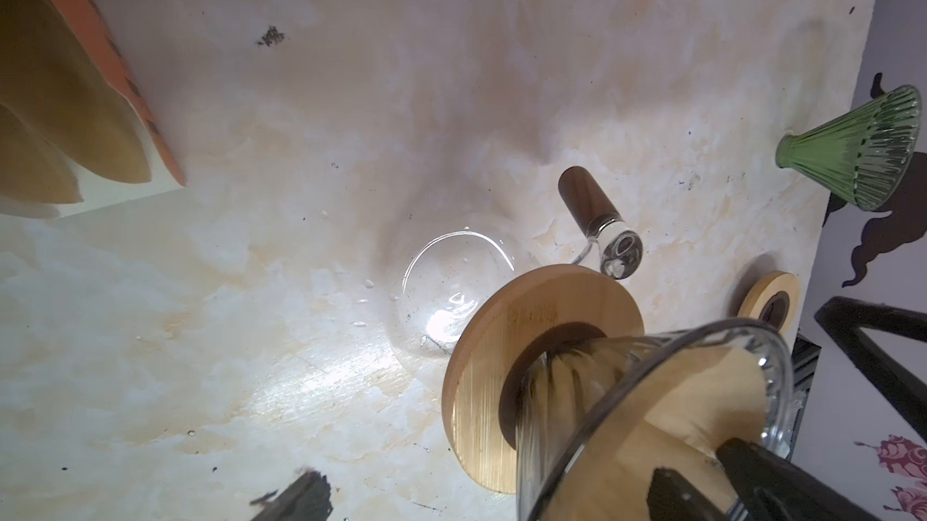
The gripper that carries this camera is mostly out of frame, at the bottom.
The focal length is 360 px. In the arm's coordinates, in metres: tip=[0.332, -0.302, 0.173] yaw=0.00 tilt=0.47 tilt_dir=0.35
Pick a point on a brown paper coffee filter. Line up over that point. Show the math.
Brown paper coffee filter: at (68, 89)
Spot straight below the gripper: (483, 499)
Gap right in the image ≈ -0.096 m
Gap up in the image ≈ 0.100 m
Image right, in the arm's axes = (cos(yaw), sin(yaw)) = (cos(0.00), sin(0.00)) = (1.000, 0.000)
Image up, in the arm's axes = (-sin(yaw), cos(yaw)) = (0.000, 1.000)
Move = gap right × image right + gap up × image up = -0.096 × (1.000, 0.000) + 0.100 × (0.000, 1.000) = (-0.096, 0.100) m
Target = tip + move = (0.332, -0.302) + (-0.096, 0.100) = (0.236, -0.202) m
Distance to move = √((-0.096)² + 0.100²) = 0.139 m
Already lined up (within 0.02 m)? 0.139 ≥ 0.02, so no
